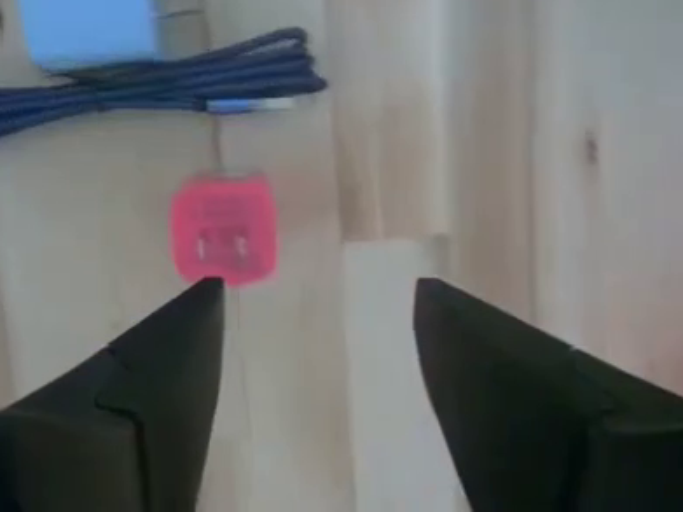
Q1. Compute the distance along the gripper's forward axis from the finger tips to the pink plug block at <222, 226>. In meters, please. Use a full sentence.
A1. The forward offset of the pink plug block at <222, 226> from the gripper's fingertips along the tool axis is 0.075 m.

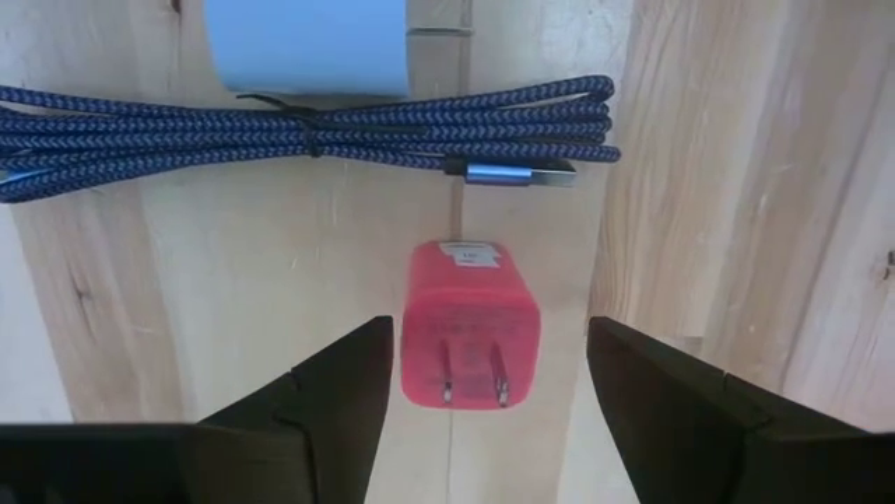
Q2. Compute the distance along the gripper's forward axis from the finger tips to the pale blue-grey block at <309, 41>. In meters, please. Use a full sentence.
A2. The forward offset of the pale blue-grey block at <309, 41> from the gripper's fingertips along the tool axis is 0.013 m.

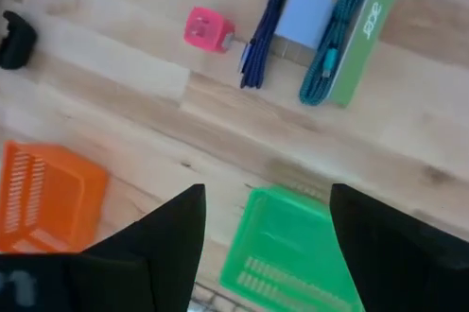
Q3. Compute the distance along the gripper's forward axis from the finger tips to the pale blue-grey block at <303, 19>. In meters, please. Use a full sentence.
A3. The forward offset of the pale blue-grey block at <303, 19> from the gripper's fingertips along the tool axis is 0.190 m.

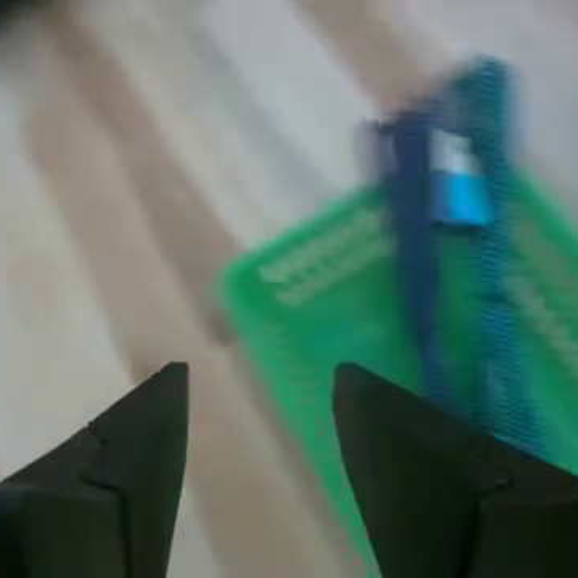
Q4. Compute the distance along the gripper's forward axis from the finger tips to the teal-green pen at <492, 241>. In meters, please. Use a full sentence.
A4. The forward offset of the teal-green pen at <492, 241> from the gripper's fingertips along the tool axis is 0.074 m.

